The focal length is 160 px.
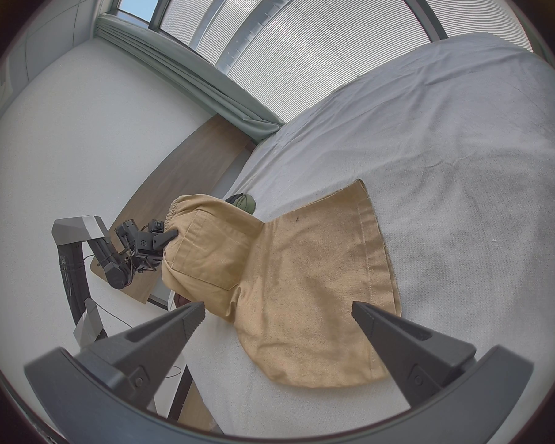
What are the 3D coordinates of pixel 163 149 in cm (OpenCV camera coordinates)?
(-80.0, -51.2, 91.2)

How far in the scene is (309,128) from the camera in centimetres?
61.6

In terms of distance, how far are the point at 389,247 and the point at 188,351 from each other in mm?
506

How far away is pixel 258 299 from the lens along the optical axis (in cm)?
25.1

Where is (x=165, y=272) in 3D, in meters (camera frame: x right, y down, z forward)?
(-0.187, 0.085, 0.225)

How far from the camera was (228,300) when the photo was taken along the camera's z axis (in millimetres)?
269

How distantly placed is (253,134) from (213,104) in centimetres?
41.9

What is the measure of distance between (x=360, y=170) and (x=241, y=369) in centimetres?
38.1

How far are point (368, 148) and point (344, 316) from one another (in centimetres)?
29.2

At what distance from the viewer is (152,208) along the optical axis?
2.630 feet

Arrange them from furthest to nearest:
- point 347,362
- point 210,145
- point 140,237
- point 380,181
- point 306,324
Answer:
point 210,145 → point 140,237 → point 380,181 → point 306,324 → point 347,362

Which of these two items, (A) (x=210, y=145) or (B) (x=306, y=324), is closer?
(B) (x=306, y=324)

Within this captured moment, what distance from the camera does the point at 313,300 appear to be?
0.614 ft

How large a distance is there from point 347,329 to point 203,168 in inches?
47.09

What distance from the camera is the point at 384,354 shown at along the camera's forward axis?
51 mm

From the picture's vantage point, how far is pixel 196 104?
110.5 centimetres

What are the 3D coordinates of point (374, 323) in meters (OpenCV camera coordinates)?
(0.050, 0.052, 0.065)

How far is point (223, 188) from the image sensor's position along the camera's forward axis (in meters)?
1.122

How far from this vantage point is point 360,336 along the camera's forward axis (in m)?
0.123

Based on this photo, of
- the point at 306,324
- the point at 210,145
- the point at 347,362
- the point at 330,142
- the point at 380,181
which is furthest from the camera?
the point at 210,145

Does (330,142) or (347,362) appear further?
(330,142)

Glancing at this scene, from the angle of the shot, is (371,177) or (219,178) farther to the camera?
(219,178)

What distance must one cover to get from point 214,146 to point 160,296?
43.73 inches
